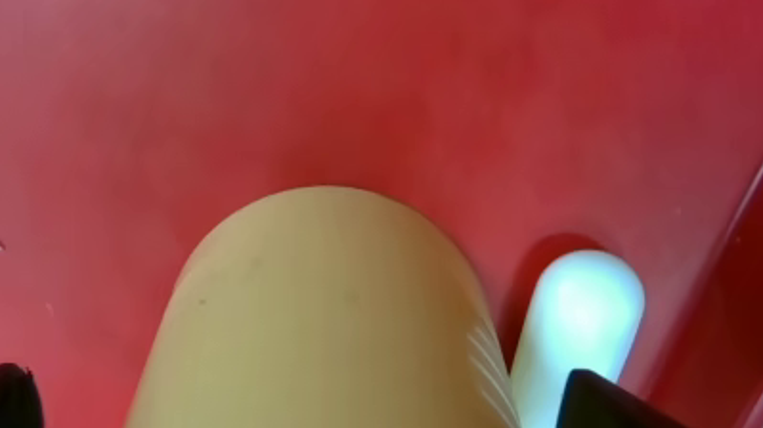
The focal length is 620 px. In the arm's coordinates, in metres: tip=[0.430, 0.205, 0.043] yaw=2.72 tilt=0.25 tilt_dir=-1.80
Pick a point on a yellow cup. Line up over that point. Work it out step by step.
Yellow cup: at (322, 404)
Where the gripper would land: (290, 397)
Error right in the image: about 0.004 m
Error up in the image: about 0.010 m
Image right, in the arm's axes = (cos(yaw), sin(yaw)) = (cos(2.72), sin(2.72)) = (-0.912, 0.409)
Image up, in the arm's axes = (-sin(yaw), cos(yaw)) = (-0.409, -0.912)
Move = error right * image right + error up * image up = 0.004 * (-0.912, 0.409) + 0.010 * (-0.409, -0.912) = (-0.008, -0.007) m
New position = tip + move = (0.430, 0.205) + (-0.008, -0.007) = (0.422, 0.198) m
Length of the move = sqrt((-0.008)^2 + (-0.007)^2) = 0.011 m
Lined up to begin with (within 0.02 m)? 0.011 < 0.02, so yes
